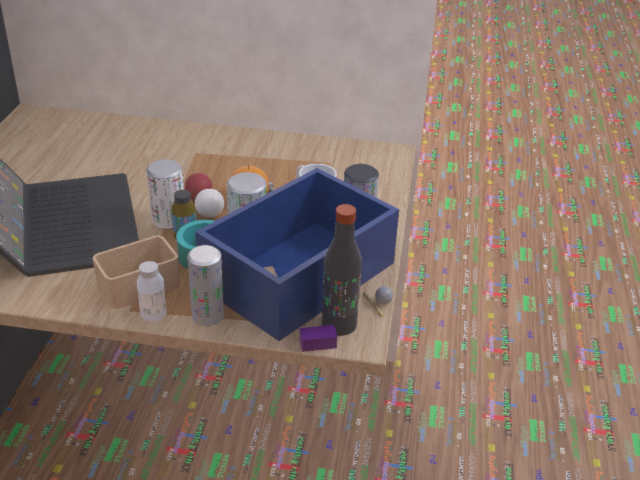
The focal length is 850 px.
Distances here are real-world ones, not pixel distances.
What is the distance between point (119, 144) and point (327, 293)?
30.16 inches

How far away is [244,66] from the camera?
188.9 centimetres

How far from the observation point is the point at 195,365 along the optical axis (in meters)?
2.296

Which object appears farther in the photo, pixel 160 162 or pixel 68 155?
pixel 68 155

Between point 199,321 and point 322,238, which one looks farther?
point 322,238

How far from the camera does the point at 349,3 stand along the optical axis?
1.768 meters

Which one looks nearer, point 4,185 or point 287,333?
point 287,333

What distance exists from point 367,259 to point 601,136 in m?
2.264

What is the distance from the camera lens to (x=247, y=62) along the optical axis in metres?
1.883

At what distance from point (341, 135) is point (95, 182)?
22.30 inches

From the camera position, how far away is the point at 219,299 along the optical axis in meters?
1.386

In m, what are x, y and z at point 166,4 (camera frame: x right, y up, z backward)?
(-0.333, 0.511, -1.834)

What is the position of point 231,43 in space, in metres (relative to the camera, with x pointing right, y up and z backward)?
(-0.195, 0.433, -1.862)

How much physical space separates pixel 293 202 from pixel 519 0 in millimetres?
3565

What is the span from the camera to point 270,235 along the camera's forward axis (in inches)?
61.67

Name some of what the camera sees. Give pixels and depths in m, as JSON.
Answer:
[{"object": "ball", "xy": [209, 203], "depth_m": 1.631}, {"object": "can", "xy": [206, 285], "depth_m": 1.353}]

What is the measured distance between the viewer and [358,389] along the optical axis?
2.242 meters

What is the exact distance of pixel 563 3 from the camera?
4.686 metres
